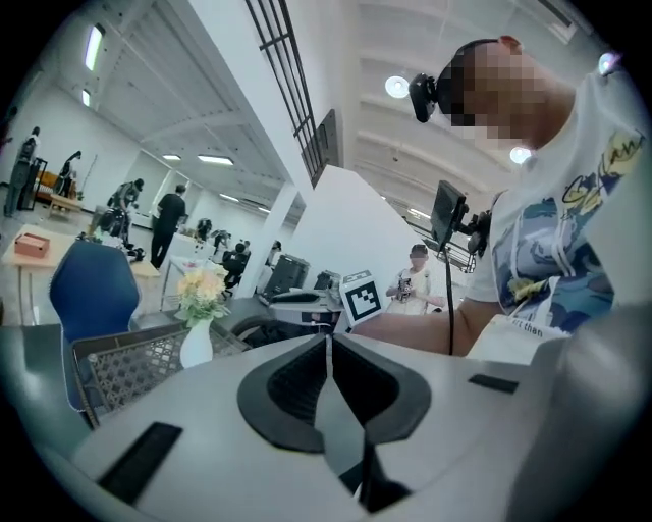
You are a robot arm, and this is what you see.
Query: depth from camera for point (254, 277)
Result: 263.2 centimetres
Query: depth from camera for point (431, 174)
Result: 488.4 centimetres
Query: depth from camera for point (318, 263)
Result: 336.3 centimetres
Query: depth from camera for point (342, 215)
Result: 350.6 centimetres
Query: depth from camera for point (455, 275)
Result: 433.6 centimetres
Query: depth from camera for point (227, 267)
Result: 254.9 centimetres
